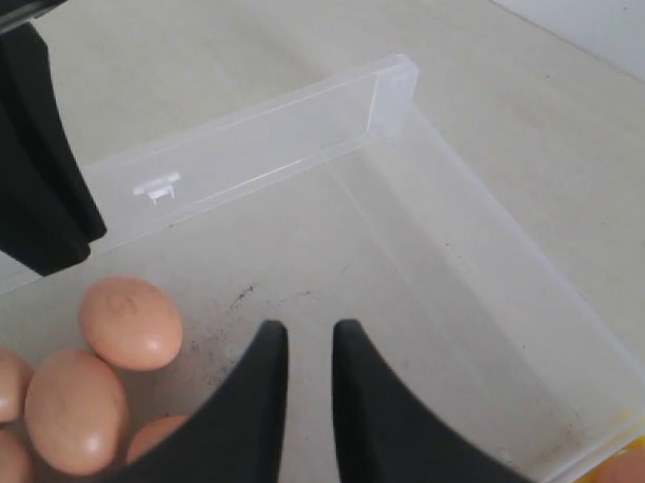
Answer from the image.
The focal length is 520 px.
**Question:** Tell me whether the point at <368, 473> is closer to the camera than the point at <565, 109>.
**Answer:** Yes.

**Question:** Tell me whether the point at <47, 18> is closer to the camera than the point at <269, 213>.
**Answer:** No.

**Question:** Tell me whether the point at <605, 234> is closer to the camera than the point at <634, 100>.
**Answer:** Yes.

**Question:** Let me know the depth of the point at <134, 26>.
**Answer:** The point at <134, 26> sits about 463 mm away.

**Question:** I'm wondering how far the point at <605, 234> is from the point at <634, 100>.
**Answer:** Around 149 mm.

